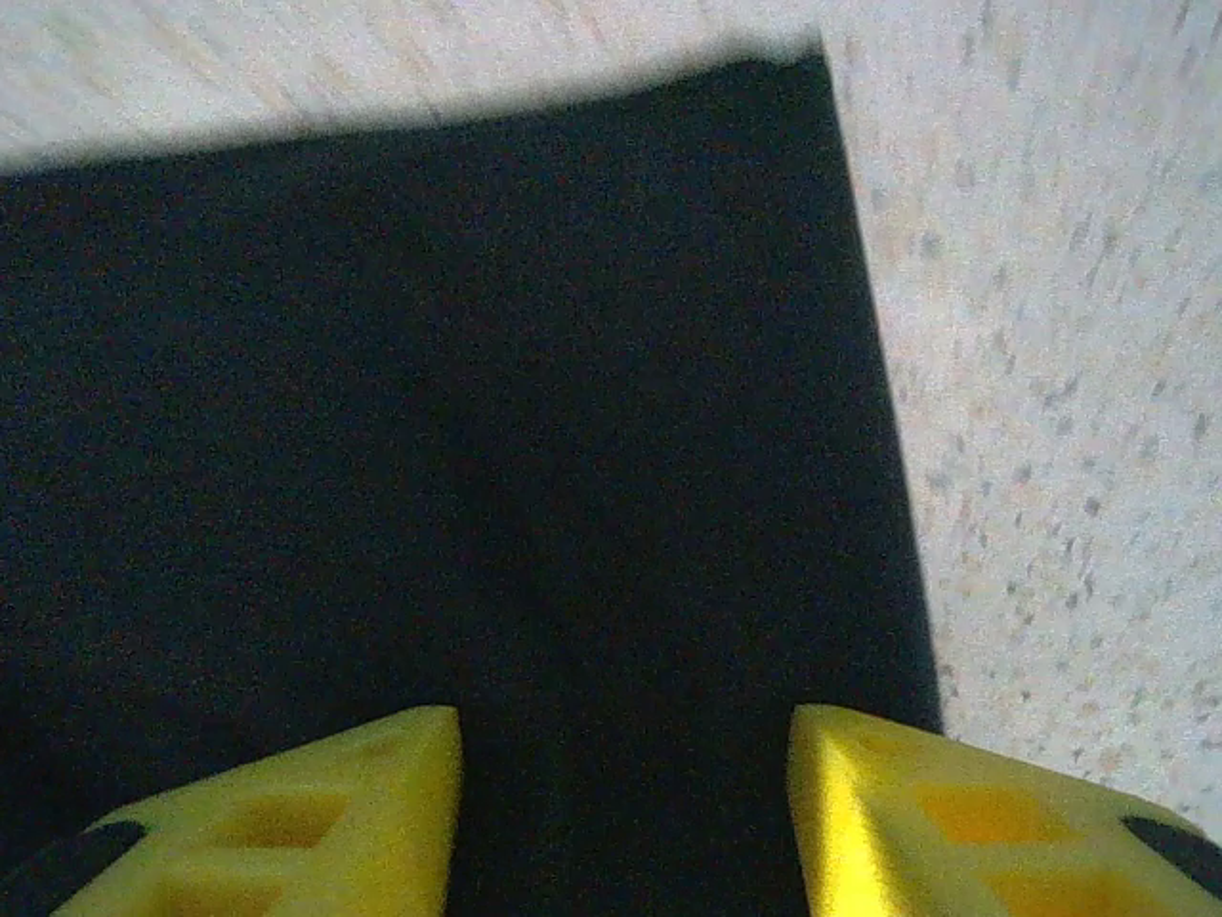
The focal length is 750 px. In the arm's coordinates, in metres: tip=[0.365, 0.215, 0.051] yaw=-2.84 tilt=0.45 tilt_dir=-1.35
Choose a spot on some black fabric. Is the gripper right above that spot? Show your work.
Black fabric: pixel (493, 419)
Where the gripper would land: (616, 672)
Offset right in the image ≈ -0.020 m
Offset up in the image ≈ 0.042 m
Image right, in the arm's axes = (cos(yaw), sin(yaw)) = (cos(-2.84), sin(-2.84)) = (-0.955, -0.297)
Image up, in the arm's axes = (-sin(yaw), cos(yaw)) = (0.297, -0.955)
Move = offset right · image right + offset up · image up = -0.020 · (-0.955, -0.297) + 0.042 · (0.297, -0.955) = (0.032, -0.034) m
Goal = tip + move = (0.365, 0.215) + (0.032, -0.034) = (0.397, 0.181) m
Distance to move = √(0.032² + (-0.034)²) = 0.047 m
Lined up (within 0.02 m)? 0.047 ≥ 0.02, so no
